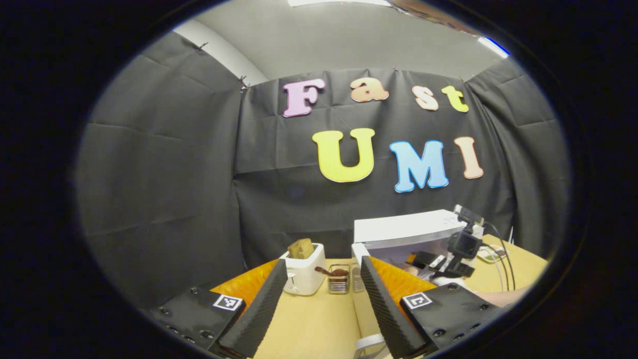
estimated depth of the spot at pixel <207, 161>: 70.4 cm
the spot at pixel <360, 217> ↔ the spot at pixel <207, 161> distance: 86.1 cm
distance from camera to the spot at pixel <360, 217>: 82.7 cm
